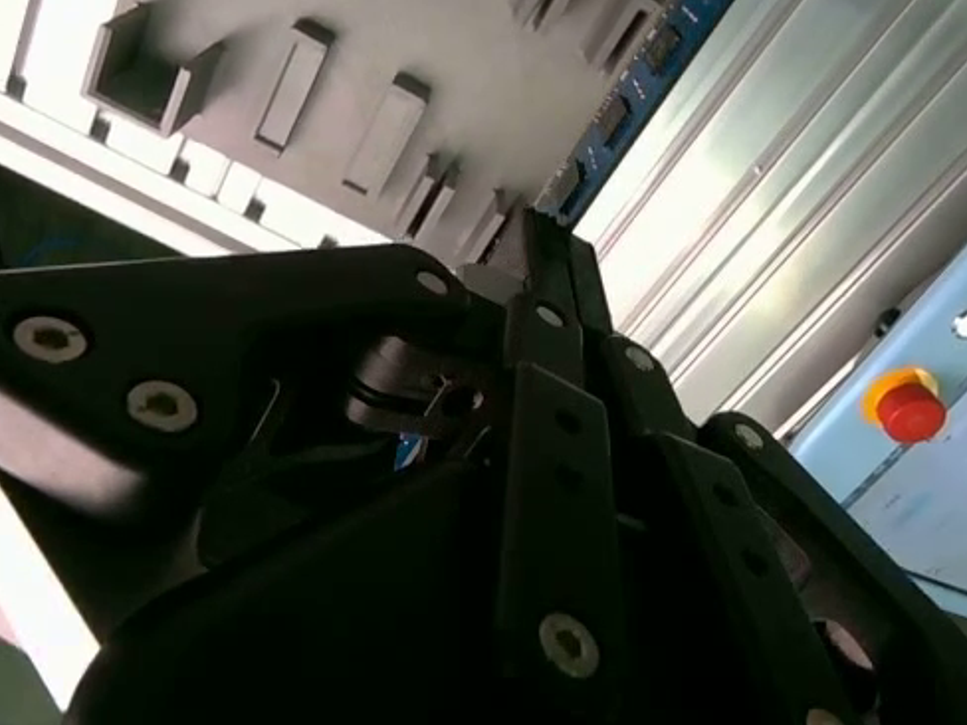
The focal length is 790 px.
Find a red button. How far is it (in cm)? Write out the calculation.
Position in the image: (912, 413)
Edges: (899, 387), (925, 440)
Size in the image = sqrt((925 - 899)^2 + (440 - 387)^2) = 59 px
Real size ≈ 2.9 cm
Depth = focal length * real size / size in the image = 790 * 2.9 / 59 = 38.8 cm
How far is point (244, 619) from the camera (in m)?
0.063
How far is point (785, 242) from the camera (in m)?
0.390
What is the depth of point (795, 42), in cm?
33.8
